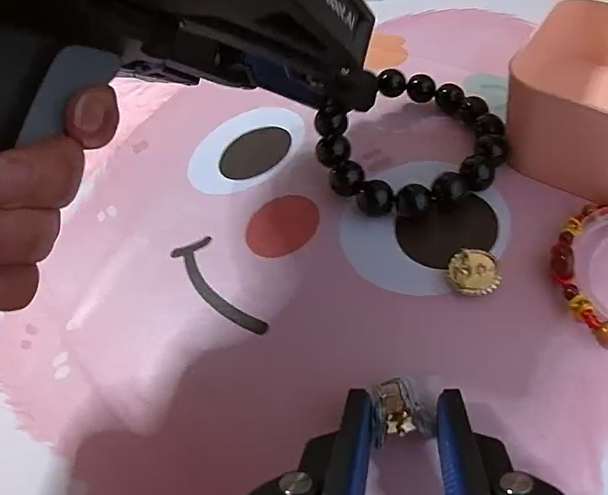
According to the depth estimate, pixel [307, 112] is 9.2 in from the camera.
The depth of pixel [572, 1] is 6.9 in.
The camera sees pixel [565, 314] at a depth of 4.9 in.
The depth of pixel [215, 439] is 5.4 in.
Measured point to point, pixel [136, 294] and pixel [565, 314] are 7.2 in apart.
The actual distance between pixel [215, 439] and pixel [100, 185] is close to 7.5 in.
